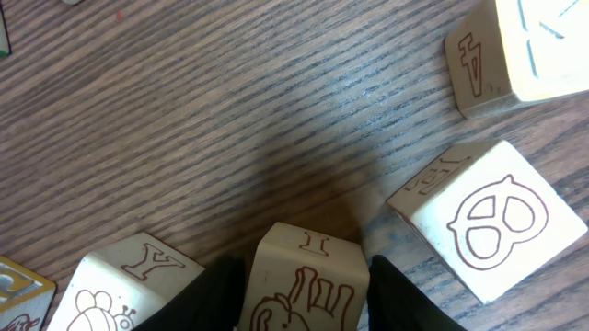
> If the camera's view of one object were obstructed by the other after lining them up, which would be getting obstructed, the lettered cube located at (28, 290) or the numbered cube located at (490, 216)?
the lettered cube
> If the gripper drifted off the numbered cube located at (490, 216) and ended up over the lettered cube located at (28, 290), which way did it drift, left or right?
left
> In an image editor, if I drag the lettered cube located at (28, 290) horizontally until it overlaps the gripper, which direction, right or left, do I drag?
right
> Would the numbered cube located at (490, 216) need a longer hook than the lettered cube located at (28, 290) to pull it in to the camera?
no
